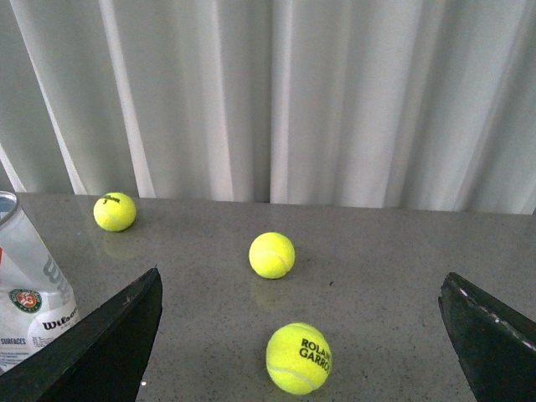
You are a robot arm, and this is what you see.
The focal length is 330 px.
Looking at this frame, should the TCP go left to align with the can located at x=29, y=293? yes
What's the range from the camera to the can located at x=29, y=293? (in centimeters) Estimated at 27.7 centimetres.
